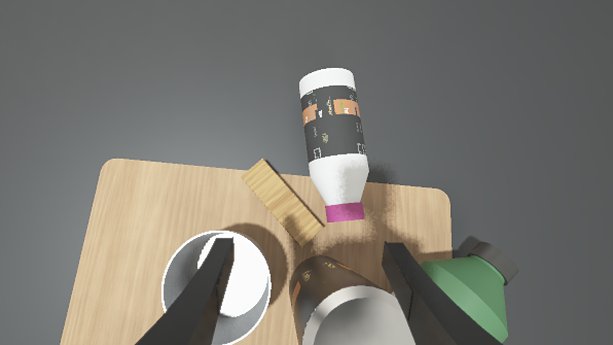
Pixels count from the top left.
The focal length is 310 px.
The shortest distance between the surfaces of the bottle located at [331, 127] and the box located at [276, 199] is 0.6 cm.
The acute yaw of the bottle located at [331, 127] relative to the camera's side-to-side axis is 83°.
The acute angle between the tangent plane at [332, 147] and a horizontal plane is 18°.
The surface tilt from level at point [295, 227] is 0°.
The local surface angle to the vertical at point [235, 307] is 90°.
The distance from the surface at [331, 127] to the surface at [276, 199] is 7.6 cm.
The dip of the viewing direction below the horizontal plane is 79°.
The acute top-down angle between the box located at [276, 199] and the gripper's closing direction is 47°.
